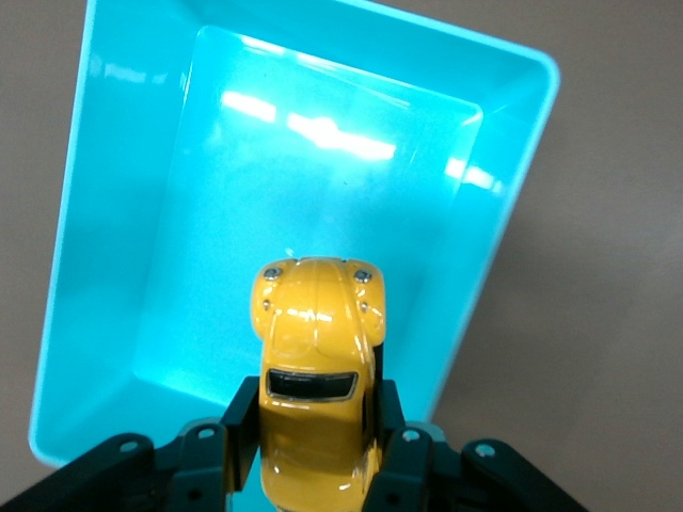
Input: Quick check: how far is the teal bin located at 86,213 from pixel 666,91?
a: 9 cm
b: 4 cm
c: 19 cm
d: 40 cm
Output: d
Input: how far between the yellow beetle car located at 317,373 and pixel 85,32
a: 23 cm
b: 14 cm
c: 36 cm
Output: a
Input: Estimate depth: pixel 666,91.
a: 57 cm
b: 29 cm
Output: b
